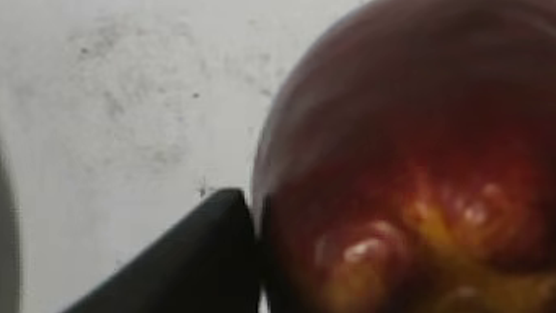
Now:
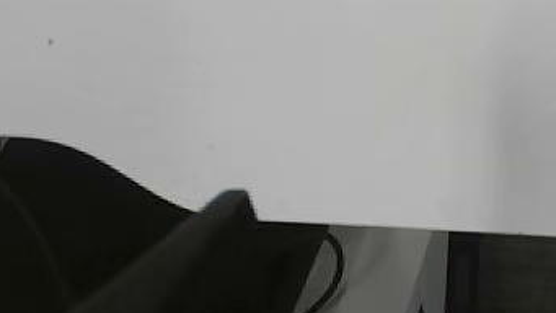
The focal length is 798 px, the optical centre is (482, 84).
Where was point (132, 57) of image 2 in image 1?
out of view
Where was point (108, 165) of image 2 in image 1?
out of view
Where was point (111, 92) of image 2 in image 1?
out of view
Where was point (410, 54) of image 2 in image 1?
out of view
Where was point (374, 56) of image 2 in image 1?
out of view
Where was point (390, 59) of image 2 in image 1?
out of view
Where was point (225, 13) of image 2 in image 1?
out of view
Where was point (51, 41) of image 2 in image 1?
out of view
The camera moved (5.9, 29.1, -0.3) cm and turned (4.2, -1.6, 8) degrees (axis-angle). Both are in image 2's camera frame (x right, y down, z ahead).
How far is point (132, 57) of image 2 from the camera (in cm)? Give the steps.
Match in image 1: out of view, so can't triangulate
Depth ~ 24.4 cm
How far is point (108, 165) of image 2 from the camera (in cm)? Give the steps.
Match in image 1: out of view, so can't triangulate
Depth ~ 26.1 cm
